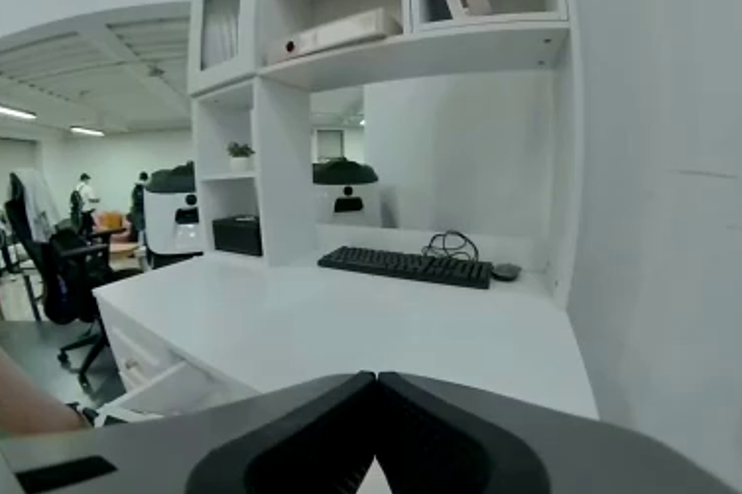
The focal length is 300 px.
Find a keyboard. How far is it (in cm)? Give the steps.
Pixel: (351, 258)
Edge pixels: (324, 257), (488, 276)
Apparent size = sqrt((488 - 324)^2 + (276 - 257)^2) = 165 px
Actual size ≈ 42.7 cm
Distance from the camera = focal length * actual size / apparent size = 300 * 42.7 / 165 = 77.6 cm
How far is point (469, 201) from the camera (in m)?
1.18
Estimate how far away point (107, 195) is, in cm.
410.9
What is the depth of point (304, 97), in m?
0.83
